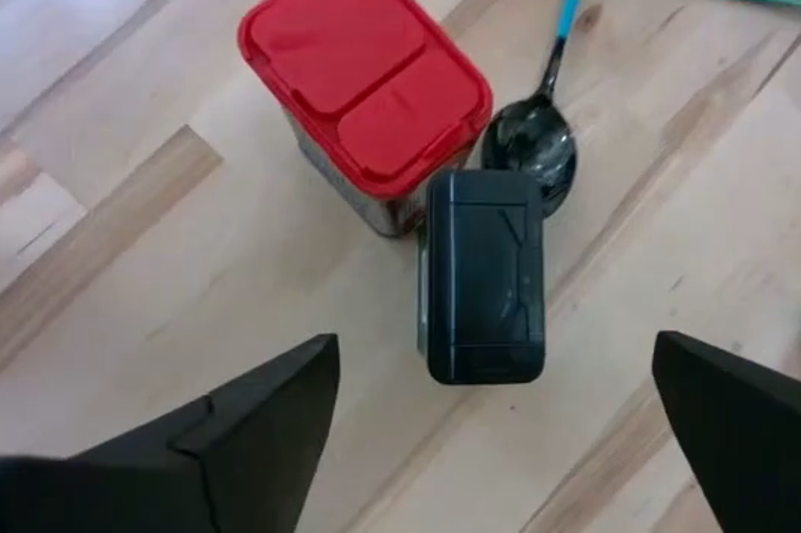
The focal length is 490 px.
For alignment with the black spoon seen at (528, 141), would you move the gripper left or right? right
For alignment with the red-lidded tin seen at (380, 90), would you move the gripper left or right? left
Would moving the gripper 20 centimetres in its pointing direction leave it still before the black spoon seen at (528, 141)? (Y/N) N
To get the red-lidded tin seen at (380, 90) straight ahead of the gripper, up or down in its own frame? up
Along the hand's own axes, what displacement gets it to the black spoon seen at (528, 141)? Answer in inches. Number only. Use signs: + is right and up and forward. (0.8, 1.4, 4.4)
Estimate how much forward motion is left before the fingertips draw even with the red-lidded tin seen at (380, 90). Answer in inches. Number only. 1.7
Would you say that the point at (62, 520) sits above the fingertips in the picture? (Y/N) N
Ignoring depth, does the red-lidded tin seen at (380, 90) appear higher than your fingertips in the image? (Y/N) Y
